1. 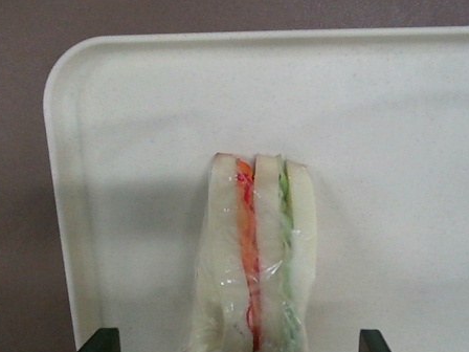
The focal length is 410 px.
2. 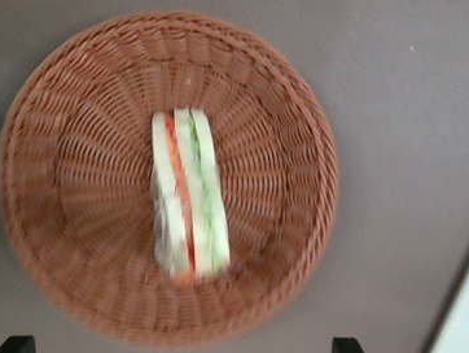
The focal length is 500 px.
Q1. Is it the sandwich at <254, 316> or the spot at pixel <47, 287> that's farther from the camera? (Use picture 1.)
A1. The spot at pixel <47, 287>

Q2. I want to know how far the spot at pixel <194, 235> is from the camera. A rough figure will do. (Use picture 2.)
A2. 377 millimeters

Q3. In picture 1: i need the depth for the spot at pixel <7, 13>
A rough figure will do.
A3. 211 millimeters

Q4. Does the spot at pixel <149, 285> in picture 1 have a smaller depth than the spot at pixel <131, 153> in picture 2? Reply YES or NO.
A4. YES

